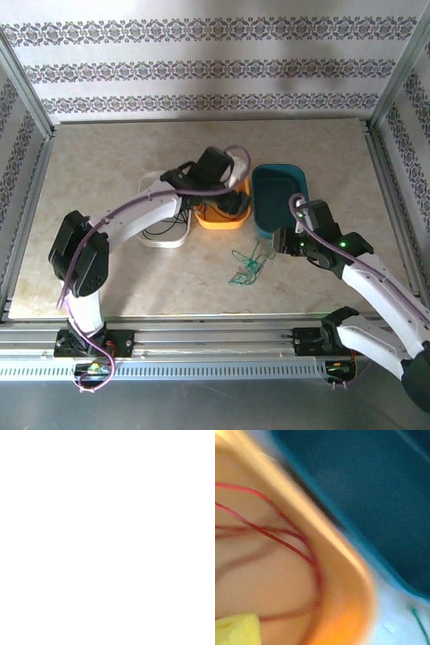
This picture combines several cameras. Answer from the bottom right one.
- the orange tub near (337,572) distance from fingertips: 14.5 centimeters.
